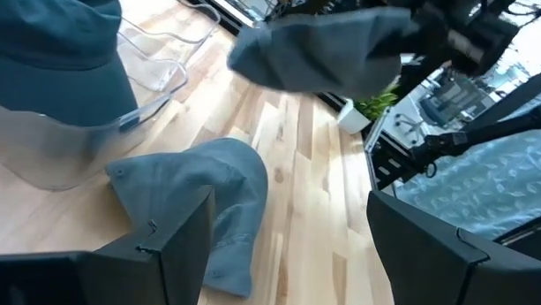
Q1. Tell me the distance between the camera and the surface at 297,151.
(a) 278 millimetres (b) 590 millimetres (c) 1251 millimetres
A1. (b) 590 millimetres

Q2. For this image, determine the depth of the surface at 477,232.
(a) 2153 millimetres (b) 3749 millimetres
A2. (a) 2153 millimetres

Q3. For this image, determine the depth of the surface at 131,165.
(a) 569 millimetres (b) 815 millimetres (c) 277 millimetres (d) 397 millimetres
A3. (c) 277 millimetres

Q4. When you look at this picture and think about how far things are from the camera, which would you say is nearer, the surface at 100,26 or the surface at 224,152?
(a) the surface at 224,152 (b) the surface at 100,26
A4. (b) the surface at 100,26

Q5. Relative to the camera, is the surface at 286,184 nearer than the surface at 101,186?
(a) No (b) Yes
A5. (a) No

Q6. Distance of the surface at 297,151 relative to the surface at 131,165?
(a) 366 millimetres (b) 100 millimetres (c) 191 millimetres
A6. (a) 366 millimetres

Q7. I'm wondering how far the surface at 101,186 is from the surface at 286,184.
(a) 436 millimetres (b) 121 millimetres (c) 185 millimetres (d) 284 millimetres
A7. (d) 284 millimetres

